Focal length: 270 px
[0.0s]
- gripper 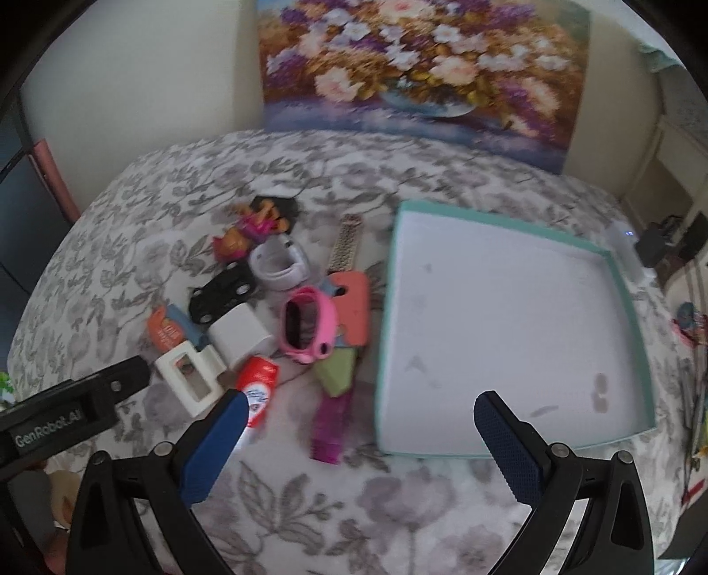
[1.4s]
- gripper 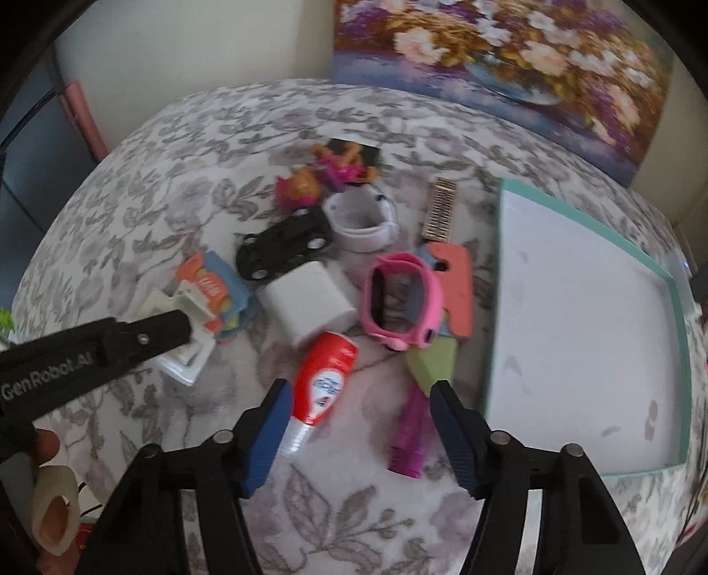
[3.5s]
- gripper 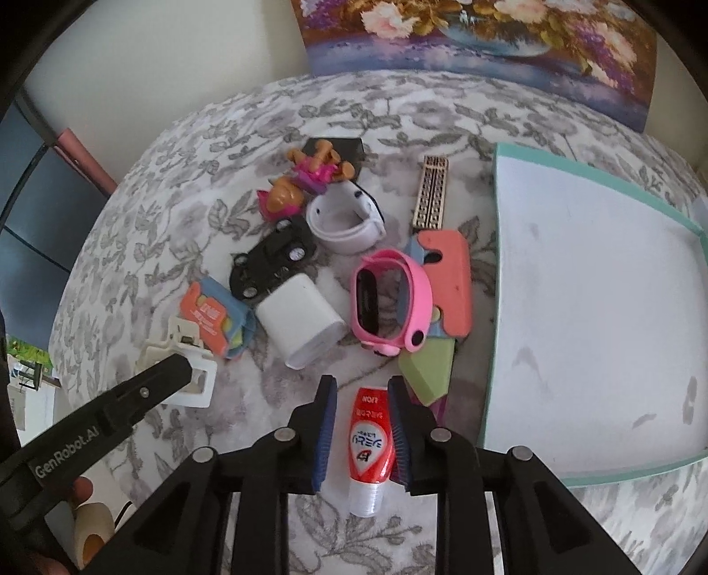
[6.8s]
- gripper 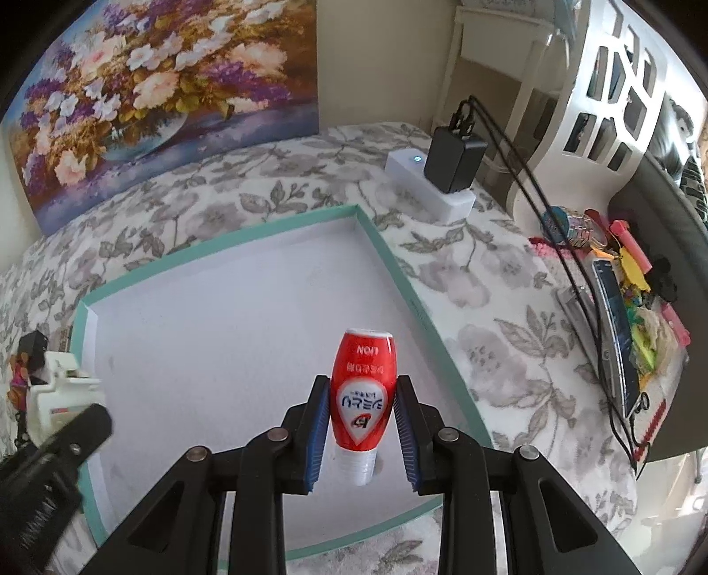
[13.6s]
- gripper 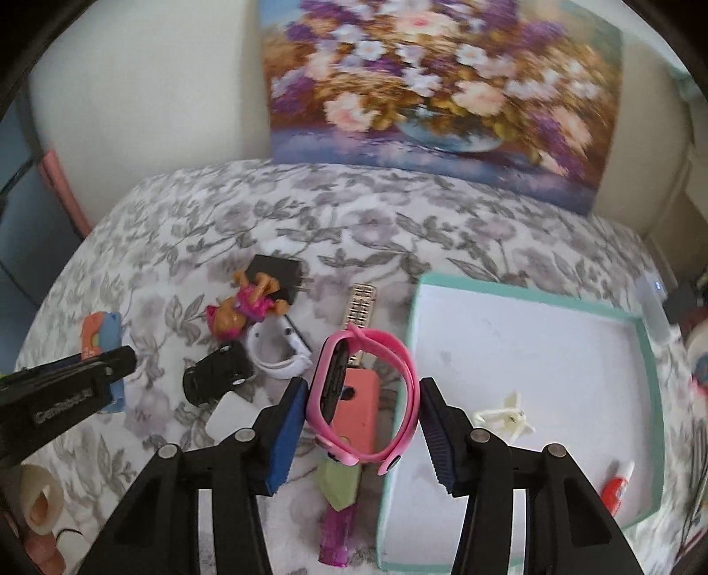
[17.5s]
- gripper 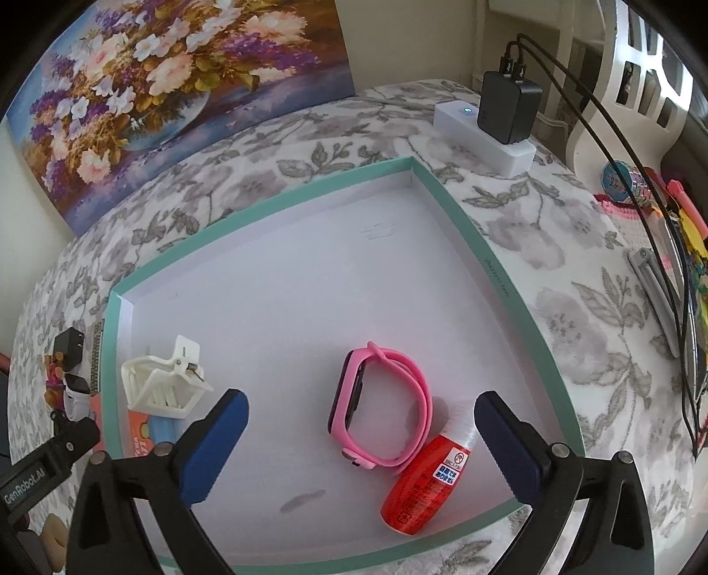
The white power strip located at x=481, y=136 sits 0.201 m from the camera.
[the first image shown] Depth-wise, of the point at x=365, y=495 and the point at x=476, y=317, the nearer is the point at x=365, y=495.
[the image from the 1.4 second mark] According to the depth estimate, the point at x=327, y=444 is 0.145 m from the camera.
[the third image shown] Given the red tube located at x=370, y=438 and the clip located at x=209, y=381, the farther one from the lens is the clip.
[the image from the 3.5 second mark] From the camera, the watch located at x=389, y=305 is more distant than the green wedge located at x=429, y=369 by 0.039 m.
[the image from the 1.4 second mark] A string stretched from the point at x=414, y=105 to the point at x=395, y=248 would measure 0.294 m.
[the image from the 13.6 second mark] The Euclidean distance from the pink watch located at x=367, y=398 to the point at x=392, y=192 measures 0.287 m.
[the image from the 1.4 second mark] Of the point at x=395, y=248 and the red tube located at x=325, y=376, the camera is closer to the red tube located at x=325, y=376.
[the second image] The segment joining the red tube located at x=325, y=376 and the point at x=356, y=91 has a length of 0.447 m.
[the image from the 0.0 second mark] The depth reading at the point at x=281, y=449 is 0.175 m.
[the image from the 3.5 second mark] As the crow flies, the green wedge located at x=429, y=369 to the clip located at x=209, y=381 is 0.133 m.
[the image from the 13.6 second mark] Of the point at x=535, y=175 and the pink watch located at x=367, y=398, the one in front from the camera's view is the pink watch located at x=367, y=398.
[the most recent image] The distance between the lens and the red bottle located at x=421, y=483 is 0.105 m.
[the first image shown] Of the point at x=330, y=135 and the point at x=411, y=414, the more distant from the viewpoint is the point at x=330, y=135.
